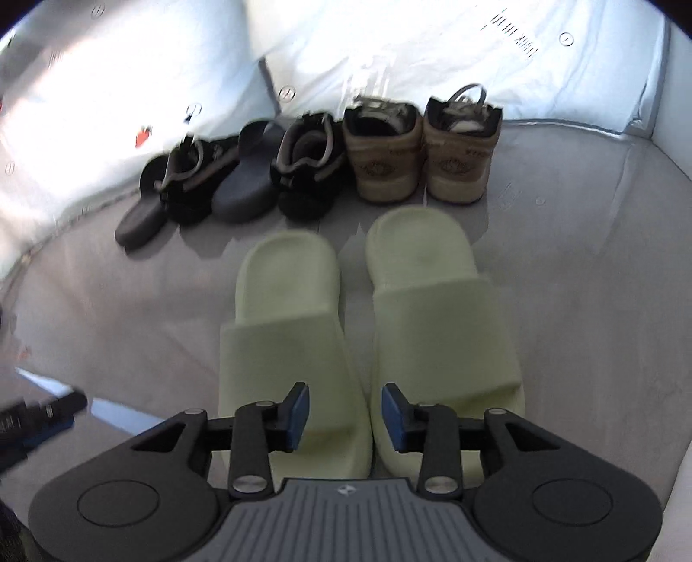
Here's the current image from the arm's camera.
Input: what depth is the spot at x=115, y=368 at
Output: Roughly 30.1 centimeters.
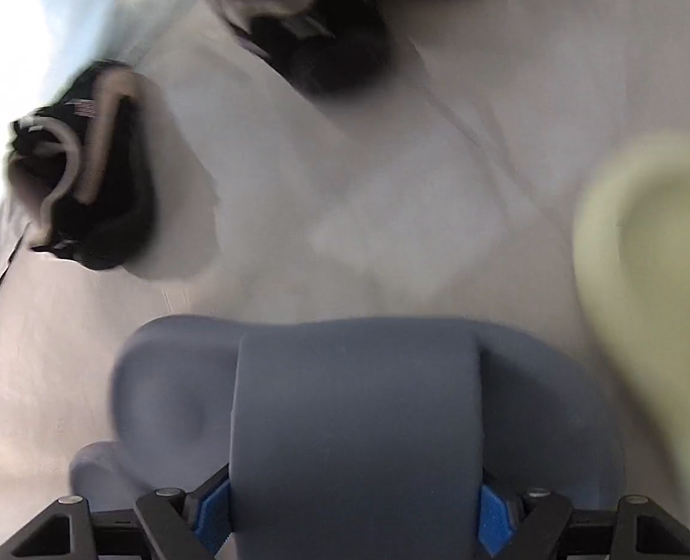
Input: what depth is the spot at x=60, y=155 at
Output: Roughly 26.6 centimeters.
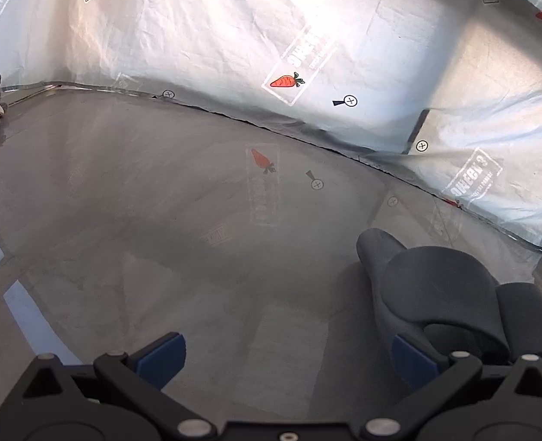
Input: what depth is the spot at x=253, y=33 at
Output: Roughly 59.5 centimeters.
